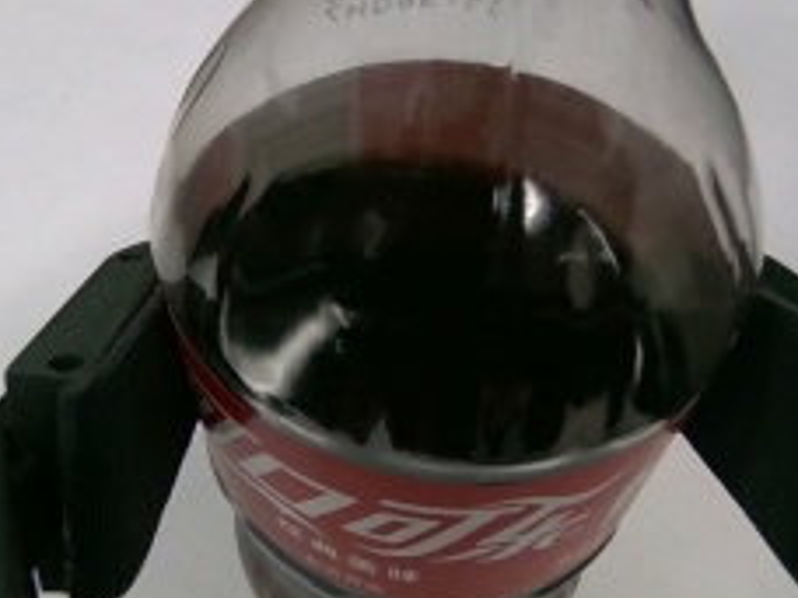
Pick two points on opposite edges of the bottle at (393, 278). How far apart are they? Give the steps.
Physical size: about 6.6 cm
Edges: (162, 278), (754, 278)
Apparent size = 754 - 162 = 592 px
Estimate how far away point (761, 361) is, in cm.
9.1
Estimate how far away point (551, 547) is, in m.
0.086
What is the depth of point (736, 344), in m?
0.095
